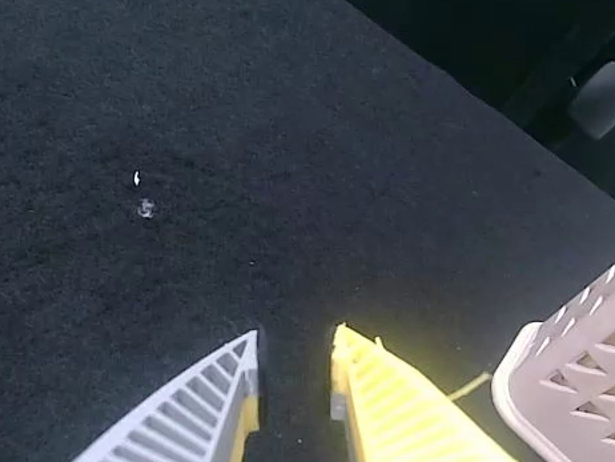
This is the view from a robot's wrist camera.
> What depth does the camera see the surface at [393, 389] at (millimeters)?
112 millimeters
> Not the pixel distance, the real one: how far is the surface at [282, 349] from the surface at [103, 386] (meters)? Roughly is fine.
0.07 meters
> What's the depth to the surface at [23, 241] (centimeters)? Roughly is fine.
22 centimeters
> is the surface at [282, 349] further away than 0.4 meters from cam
no
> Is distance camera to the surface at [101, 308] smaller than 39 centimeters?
yes
